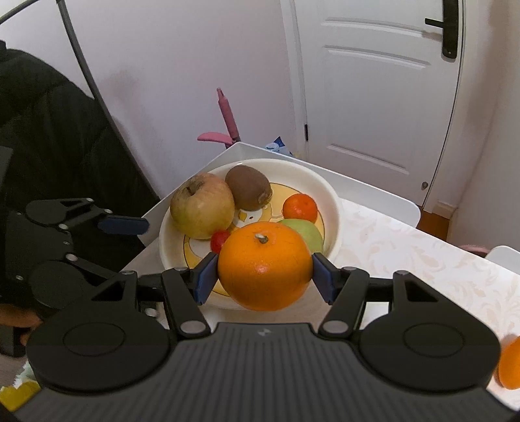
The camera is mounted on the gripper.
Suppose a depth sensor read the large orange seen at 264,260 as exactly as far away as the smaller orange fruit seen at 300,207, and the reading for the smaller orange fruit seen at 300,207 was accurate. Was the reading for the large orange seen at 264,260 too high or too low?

Too high

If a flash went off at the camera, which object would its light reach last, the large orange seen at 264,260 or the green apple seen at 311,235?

The green apple

